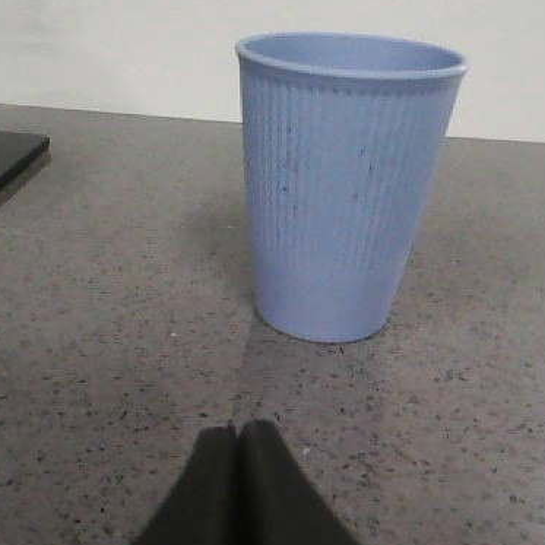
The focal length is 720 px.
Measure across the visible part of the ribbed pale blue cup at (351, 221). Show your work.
Actual size ~ 12.3 cm
Endpoints: (351, 34), (351, 341)
Apparent size = 341 - 34 = 307 px
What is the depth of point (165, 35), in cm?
55.0
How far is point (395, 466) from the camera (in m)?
0.223
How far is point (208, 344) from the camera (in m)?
0.278
